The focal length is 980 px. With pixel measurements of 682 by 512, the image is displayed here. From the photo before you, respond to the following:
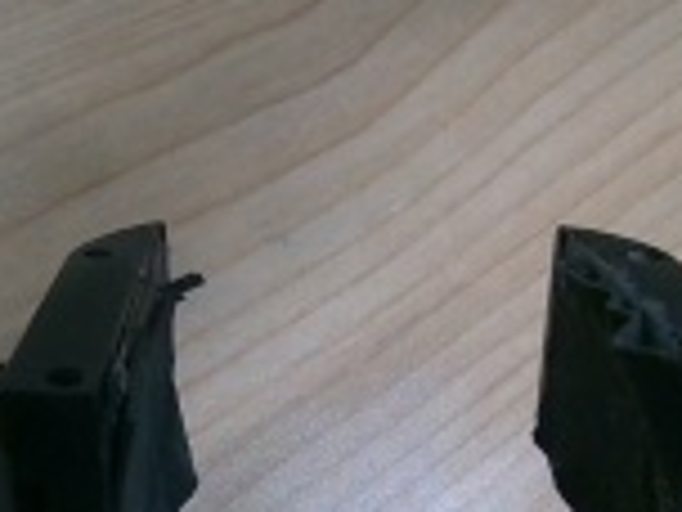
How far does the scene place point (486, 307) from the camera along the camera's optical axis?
15.5 centimetres

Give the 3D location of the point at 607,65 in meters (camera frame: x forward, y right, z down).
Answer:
(0.169, 0.044, -0.032)

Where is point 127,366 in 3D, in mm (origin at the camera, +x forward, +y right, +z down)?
(82, -18, 9)

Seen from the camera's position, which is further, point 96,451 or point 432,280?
point 432,280

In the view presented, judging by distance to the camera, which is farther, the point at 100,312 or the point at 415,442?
the point at 415,442

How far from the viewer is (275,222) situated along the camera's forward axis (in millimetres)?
137

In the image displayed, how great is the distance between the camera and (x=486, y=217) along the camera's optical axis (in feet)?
0.51

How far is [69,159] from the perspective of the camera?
12.3 centimetres

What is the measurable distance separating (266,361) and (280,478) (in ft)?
0.05

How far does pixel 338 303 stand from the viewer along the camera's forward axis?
141 mm

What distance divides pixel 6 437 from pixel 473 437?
0.304ft

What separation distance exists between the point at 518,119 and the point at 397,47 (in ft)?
0.08

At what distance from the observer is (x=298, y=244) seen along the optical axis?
0.14 m

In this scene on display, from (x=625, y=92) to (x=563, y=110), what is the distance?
14mm

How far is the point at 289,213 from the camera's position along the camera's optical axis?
138mm

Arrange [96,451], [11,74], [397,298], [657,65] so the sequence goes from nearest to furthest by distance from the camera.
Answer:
[96,451] → [11,74] → [397,298] → [657,65]

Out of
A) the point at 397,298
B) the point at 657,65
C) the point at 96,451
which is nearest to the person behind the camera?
the point at 96,451

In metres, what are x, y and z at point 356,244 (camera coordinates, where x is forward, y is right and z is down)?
(0.143, 0.002, -0.002)

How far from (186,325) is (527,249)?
0.195 feet

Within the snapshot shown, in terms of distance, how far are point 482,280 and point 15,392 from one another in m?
0.10

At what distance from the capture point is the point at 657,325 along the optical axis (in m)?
0.09

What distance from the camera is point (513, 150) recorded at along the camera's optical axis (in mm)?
158

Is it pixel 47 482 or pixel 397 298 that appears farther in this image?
pixel 397 298
